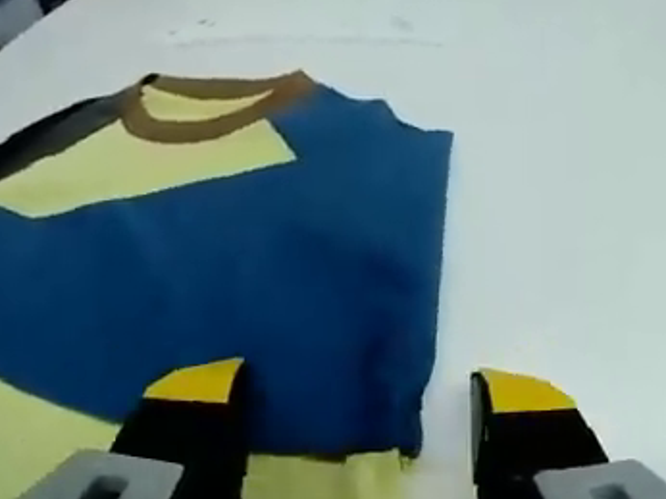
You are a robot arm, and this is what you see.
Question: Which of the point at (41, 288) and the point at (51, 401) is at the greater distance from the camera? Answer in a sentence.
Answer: The point at (41, 288) is more distant.

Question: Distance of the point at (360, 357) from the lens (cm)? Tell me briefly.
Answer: Maybe 13.4 cm.

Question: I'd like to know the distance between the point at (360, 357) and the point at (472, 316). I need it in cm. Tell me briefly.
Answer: Around 4.5 cm, point to point.

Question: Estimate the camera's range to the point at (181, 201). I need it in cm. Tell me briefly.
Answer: Maybe 19.2 cm.

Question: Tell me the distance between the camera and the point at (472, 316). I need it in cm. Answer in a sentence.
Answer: The camera is 14.5 cm from the point at (472, 316).

